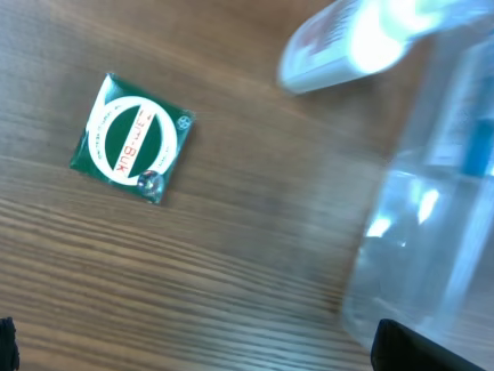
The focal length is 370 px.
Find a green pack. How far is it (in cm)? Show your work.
Position in the image: (139, 126)
Opposite edges: (113, 184), (151, 95)
Size in pixels = √((151 - 113)² + (184 - 95)²) = 97 px
Real size ≈ 6.1 cm
Depth = focal length · real size / size in pixels = 370 · 6.1 / 97 = 23.3 cm
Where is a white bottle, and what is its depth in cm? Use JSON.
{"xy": [349, 43], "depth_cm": 19.0}
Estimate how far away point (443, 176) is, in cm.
29.6
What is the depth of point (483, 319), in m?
0.37
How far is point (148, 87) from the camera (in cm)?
25.5
